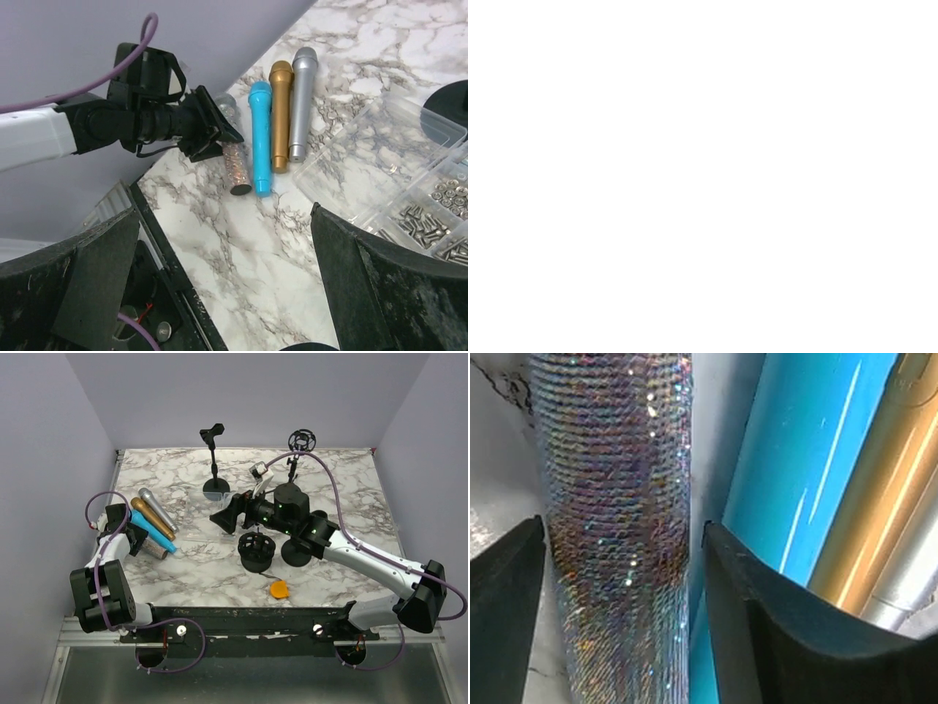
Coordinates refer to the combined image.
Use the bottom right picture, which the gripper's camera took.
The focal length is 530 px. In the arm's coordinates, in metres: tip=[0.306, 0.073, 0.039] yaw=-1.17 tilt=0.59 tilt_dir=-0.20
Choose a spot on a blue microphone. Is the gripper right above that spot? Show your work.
Blue microphone: pixel (848, 365)
Where the gripper would land: (623, 534)
Offset right in the image: about 0.057 m
Offset up in the image: about 0.045 m
Image right, in the arm's axes = (cos(yaw), sin(yaw)) = (cos(-1.17), sin(-1.17)) = (0.390, -0.921)
Image up, in the arm's axes = (-sin(yaw), cos(yaw)) = (0.921, 0.390)
Move = offset right * image right + offset up * image up = 0.057 * (0.390, -0.921) + 0.045 * (0.921, 0.390) = (0.064, -0.035) m
Target = tip + move = (0.306, 0.073) + (0.064, -0.035) = (0.370, 0.038) m
Distance to move = sqrt(0.064^2 + (-0.035)^2) = 0.073 m
Lined up (within 0.02 m)? 0.073 >= 0.02, so no
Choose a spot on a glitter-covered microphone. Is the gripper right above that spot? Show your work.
Glitter-covered microphone: pixel (609, 474)
Where the gripper would land: (623, 534)
Offset right in the image: about -0.007 m
Offset up in the image: about 0.024 m
Image right, in the arm's axes = (cos(yaw), sin(yaw)) = (cos(-1.17), sin(-1.17)) = (0.390, -0.921)
Image up, in the arm's axes = (-sin(yaw), cos(yaw)) = (0.921, 0.390)
Move = offset right * image right + offset up * image up = -0.007 * (0.390, -0.921) + 0.024 * (0.921, 0.390) = (0.019, 0.016) m
Target = tip + move = (0.306, 0.073) + (0.019, 0.016) = (0.325, 0.089) m
Distance to move = sqrt(0.019^2 + 0.016^2) = 0.025 m
Lined up (within 0.02 m)? 0.025 >= 0.02, so no
